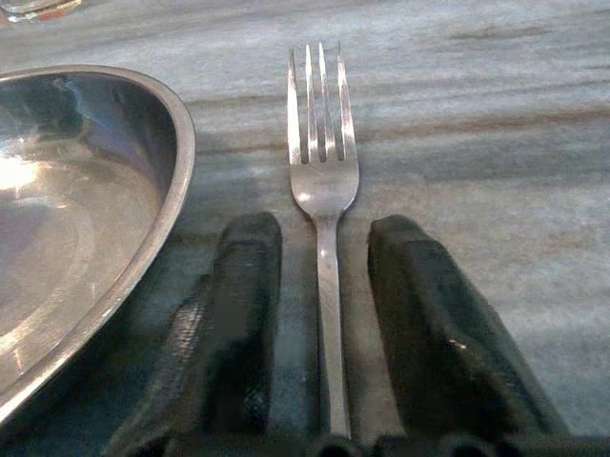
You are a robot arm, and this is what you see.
**Seen from the camera, which is farther off, the point at x=412, y=206 or the point at x=223, y=166?**
the point at x=223, y=166

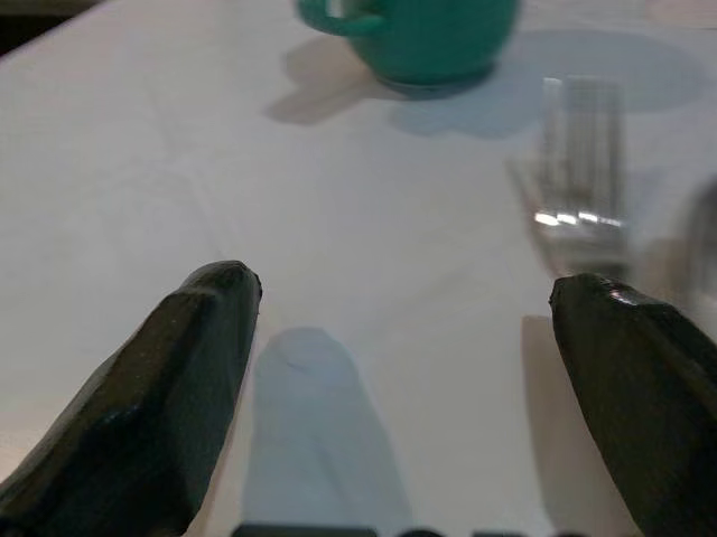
**Seen from the camera, which is farther off, the fork near x=584, y=157 or the point at x=17, y=292?**
the fork near x=584, y=157

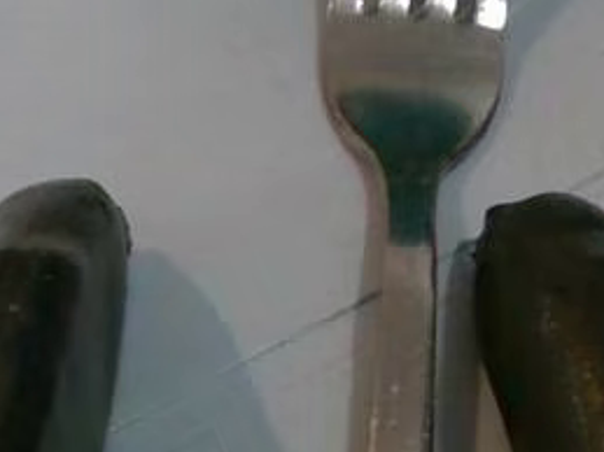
**Seen from the camera, which is farther off, the silver fork near x=413, y=94 or the point at x=572, y=401?**
the silver fork near x=413, y=94

